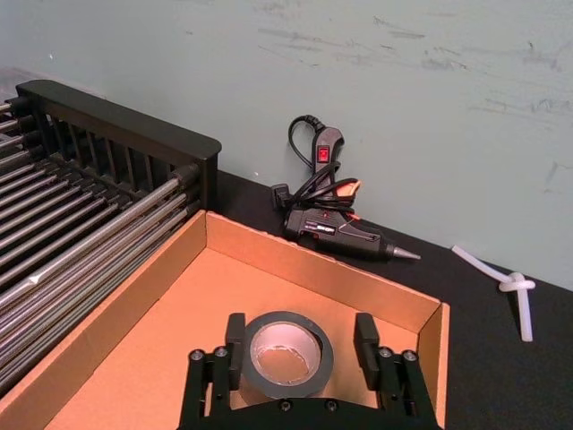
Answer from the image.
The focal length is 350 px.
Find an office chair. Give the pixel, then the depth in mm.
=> Can't see any office chair
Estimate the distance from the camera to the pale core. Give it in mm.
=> 242 millimetres
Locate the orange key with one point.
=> Can't see any orange key
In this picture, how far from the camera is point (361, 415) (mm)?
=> 117 millimetres
